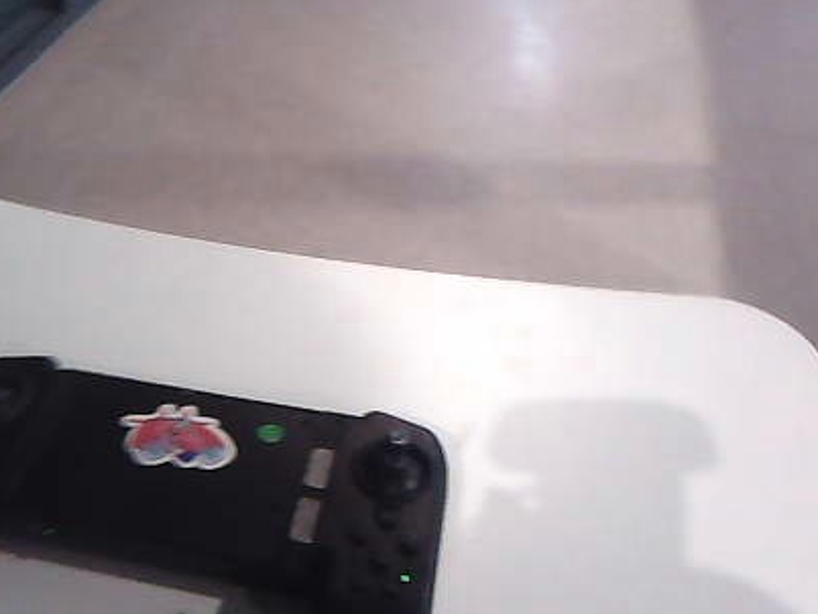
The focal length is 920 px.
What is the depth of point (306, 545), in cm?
34.4
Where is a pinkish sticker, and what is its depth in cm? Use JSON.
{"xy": [169, 436], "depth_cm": 39.1}
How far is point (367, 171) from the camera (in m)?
1.926
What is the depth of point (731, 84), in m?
2.166
